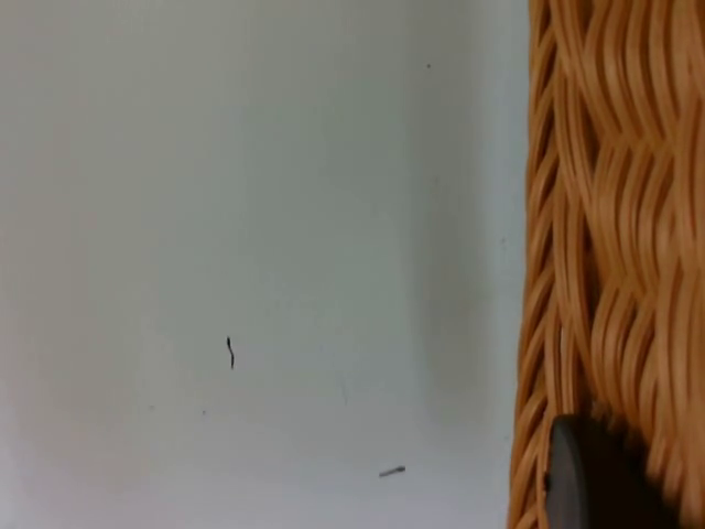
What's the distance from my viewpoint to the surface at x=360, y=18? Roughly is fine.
314 mm
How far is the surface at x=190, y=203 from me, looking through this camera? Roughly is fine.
285 mm
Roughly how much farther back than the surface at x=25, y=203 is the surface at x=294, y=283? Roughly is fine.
45 mm
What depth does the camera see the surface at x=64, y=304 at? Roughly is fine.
268 mm
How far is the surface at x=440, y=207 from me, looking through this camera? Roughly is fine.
335 mm
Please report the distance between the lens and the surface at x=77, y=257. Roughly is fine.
269 mm
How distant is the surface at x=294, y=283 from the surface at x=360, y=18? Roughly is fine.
127 mm
